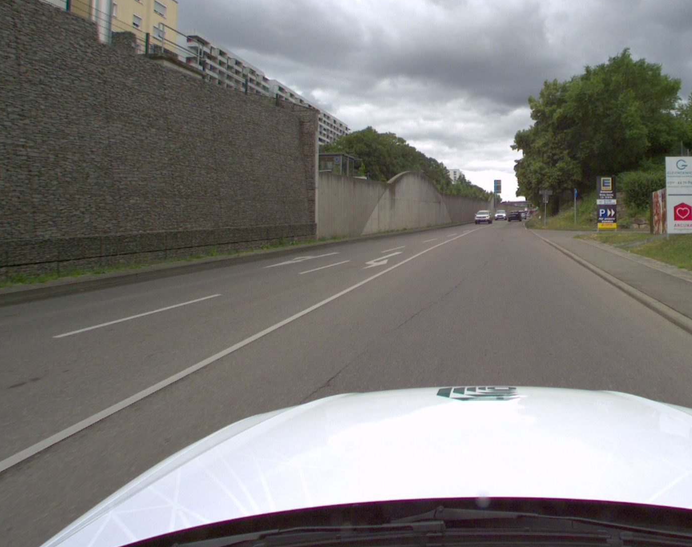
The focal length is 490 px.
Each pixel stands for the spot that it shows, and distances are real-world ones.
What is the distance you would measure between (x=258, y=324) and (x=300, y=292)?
2.63 m

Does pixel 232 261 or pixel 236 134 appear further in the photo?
pixel 236 134

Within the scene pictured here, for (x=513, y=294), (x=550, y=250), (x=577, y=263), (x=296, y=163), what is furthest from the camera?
(x=296, y=163)

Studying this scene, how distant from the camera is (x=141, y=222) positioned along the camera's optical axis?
1483 centimetres

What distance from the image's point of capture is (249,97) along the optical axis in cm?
1937

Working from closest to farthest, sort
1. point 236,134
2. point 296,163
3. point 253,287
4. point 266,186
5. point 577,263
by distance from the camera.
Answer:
point 253,287
point 577,263
point 236,134
point 266,186
point 296,163

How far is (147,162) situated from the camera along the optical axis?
49.3 feet

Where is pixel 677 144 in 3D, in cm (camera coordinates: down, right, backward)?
(-1012, 2705, -3383)

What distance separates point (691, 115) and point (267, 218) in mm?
50993

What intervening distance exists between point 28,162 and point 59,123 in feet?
3.78

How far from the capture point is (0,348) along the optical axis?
6.94m

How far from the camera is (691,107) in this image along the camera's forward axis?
45.7 m

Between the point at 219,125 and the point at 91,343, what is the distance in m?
12.5

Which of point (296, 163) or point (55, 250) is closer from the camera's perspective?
point (55, 250)

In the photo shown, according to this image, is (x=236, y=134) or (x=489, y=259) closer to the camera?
(x=489, y=259)

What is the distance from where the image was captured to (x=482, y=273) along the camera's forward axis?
1115 cm

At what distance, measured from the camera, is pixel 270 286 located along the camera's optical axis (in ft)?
35.7

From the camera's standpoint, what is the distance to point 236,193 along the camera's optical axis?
60.6ft

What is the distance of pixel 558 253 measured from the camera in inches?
574

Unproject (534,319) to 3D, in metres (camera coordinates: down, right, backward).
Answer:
(0.66, 2.54, -6.32)

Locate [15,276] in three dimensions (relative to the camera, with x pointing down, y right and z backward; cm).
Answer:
(-7, -622, -1167)

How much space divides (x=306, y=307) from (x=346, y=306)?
2.04 feet

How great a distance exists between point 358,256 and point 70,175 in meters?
7.95
